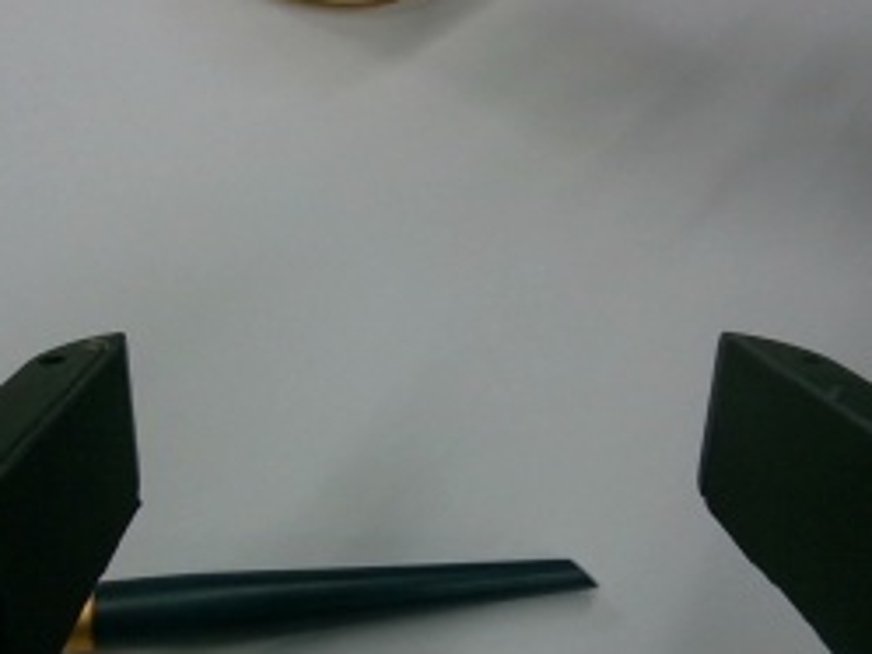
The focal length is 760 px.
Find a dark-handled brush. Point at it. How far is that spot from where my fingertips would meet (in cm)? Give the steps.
Where the fingertips would meet: pixel (424, 372), depth ≈ 11.4 cm
Dark-handled brush: pixel (337, 592), depth ≈ 15.4 cm
Forward = object depth − fingertip depth = 15.4 − 11.4 = 4.0 cm
Right of the fingertips ≈ -1.4 cm
Down from the fingertips ≈ 4.7 cm
Distance = √(forward² + right² + down²) = √(4.0² + (-1.4)² + 4.7²) = 6.3 cm
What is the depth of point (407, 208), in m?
0.240
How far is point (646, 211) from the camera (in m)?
0.254
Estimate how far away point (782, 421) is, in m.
0.085
